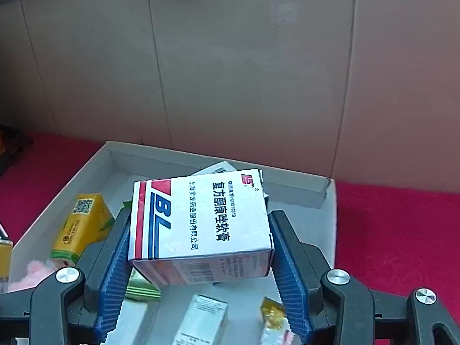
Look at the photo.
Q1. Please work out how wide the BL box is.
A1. Best guess: 0.047 meters.

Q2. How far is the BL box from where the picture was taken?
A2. Its depth is about 0.102 meters.

